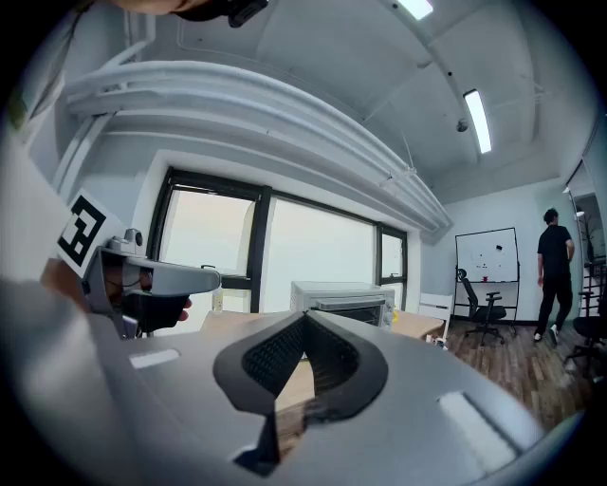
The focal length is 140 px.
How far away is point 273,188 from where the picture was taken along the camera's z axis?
1348 millimetres

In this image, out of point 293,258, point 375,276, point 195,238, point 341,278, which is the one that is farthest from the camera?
point 375,276

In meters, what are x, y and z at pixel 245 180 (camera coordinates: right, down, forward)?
(-0.562, -0.561, 1.214)

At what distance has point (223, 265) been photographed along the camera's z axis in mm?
1151

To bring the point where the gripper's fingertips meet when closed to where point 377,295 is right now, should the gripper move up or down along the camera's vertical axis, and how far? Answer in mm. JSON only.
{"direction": "down", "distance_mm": 173}

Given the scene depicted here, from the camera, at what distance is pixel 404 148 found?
1967mm

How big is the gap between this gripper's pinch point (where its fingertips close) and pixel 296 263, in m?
1.361

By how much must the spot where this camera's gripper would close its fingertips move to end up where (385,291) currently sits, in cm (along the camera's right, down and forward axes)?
(34.8, 16.4, 43.7)

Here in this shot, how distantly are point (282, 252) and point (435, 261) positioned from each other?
3.011 metres

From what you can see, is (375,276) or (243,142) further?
(375,276)

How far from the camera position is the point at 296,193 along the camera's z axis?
4.645ft

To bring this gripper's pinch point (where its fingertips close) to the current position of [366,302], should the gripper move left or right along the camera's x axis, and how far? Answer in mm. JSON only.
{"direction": "right", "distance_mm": 224}

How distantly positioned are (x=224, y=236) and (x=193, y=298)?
0.590 meters

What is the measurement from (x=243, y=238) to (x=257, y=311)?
668 millimetres

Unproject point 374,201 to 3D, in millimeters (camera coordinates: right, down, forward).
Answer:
(838, -481, 1613)

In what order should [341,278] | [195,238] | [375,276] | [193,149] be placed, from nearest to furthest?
1. [193,149]
2. [195,238]
3. [341,278]
4. [375,276]

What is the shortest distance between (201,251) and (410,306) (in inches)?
123.39

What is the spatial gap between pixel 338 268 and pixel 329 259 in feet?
0.541

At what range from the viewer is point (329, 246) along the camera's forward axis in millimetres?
1667

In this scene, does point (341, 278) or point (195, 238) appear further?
point (341, 278)

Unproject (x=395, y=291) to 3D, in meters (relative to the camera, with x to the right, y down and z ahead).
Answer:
(1.553, 0.874, 2.139)

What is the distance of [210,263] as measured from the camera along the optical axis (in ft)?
3.612

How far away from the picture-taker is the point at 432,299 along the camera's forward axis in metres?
1.096

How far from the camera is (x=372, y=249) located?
2.005m

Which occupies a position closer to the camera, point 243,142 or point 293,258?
point 243,142

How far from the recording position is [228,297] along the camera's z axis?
1.104m

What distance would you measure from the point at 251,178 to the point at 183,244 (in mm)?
833
